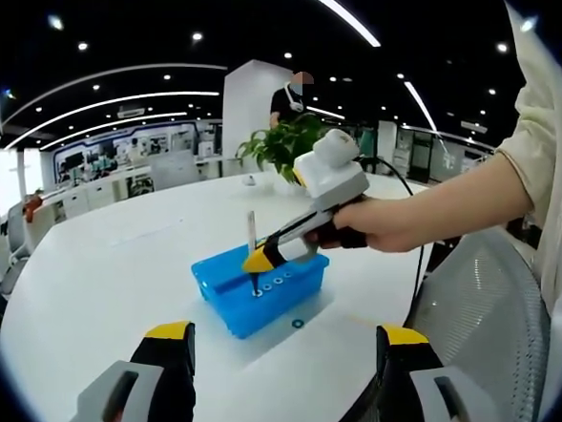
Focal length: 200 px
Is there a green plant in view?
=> Yes, there is a leafy green plant beyond the gripper.
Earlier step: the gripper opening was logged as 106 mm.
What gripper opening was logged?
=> 106 mm
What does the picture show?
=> A person's arm holds a white and black hand-held gripper with yellow tips over a blue box on a white table in an office-like room.
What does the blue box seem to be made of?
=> It seems to be made of plastic.
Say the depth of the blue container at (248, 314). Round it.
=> 8 inches
